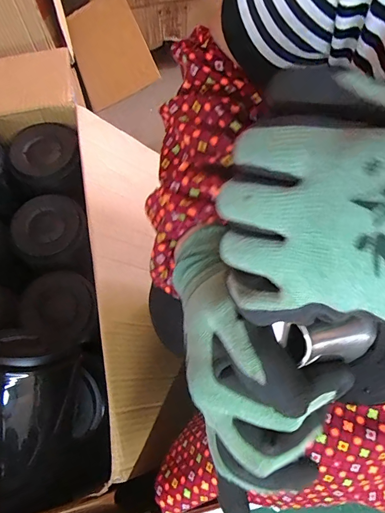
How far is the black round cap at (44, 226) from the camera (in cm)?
55.6
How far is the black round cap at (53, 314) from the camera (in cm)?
53.6
